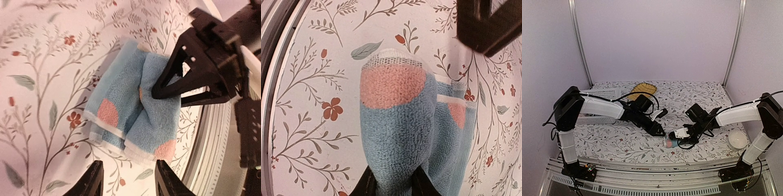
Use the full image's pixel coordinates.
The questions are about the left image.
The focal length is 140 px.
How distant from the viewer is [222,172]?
0.277 meters

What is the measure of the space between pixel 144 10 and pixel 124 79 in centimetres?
15.5

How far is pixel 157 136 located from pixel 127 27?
0.507ft

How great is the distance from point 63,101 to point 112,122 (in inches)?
2.11

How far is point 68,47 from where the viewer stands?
137 mm

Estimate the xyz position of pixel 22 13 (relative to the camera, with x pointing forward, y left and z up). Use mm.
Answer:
(110, 126, 98)

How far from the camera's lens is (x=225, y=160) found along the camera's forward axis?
0.957ft

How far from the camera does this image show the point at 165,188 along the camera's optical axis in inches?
2.56

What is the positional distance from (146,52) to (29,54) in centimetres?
15.1

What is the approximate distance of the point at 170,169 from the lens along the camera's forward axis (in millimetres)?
76

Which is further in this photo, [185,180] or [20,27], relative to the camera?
[185,180]

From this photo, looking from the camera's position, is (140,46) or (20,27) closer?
(20,27)

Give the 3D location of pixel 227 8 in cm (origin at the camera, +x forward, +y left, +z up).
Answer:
(37.3, -38.2, 33.9)

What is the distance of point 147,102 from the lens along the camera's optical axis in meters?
0.147

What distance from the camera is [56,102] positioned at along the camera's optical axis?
12.3cm

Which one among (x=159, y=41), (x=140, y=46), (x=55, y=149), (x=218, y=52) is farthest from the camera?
(x=159, y=41)

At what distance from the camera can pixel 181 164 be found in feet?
0.644
